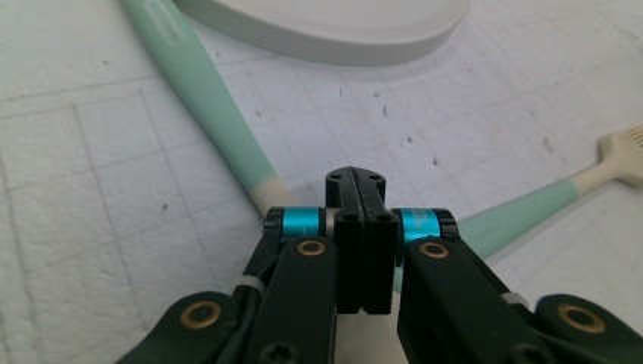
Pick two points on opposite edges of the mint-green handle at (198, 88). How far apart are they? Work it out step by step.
True span ~ 1.7 cm
Edge pixels: (182, 99), (219, 75)
Apparent span = sqrt((219 - 182)**2 + (99 - 75)**2) = 44 px
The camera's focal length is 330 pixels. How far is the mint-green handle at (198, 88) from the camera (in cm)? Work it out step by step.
Distance from the camera = focal length * true span / apparent span = 330 * 1.7 / 44 = 12.8 cm
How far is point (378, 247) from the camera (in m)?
0.074
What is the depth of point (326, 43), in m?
0.137
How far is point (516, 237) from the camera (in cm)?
12.8
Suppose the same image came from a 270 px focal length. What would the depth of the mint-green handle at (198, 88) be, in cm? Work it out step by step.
Distance from the camera = focal length * true span / apparent span = 270 * 1.7 / 44 = 10.4 cm
